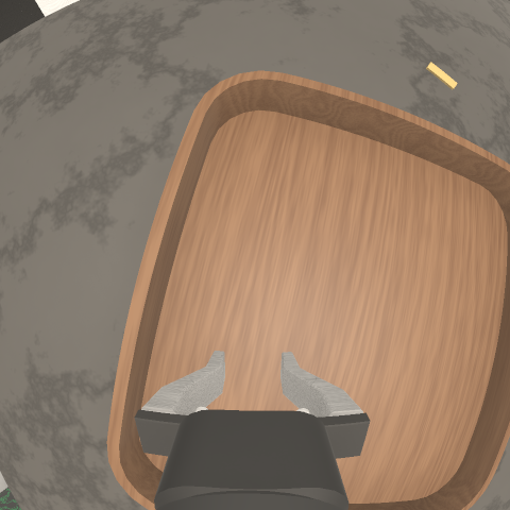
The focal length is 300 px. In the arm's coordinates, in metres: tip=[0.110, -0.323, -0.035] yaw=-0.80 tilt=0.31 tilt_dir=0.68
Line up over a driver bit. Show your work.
Driver bit: at (441, 75)
Spot straight below the gripper: (252, 361)
Error right in the image ≈ 0.170 m
Error up in the image ≈ 0.234 m
Image right, in the arm's axes = (cos(yaw), sin(yaw)) = (cos(-0.80), sin(-0.80)) = (0.697, -0.717)
Image up, in the arm's axes = (-sin(yaw), cos(yaw)) = (0.717, 0.697)
Move = error right × image right + error up × image up = 0.170 × (0.697, -0.717) + 0.234 × (0.717, 0.697) = (0.286, 0.041) m
Goal = tip + move = (0.110, -0.323) + (0.286, 0.041) = (0.396, -0.282) m
Distance to move = √(0.286² + 0.041²) = 0.289 m
Lined up already (within 0.02 m)? 0.289 ≥ 0.02, so no
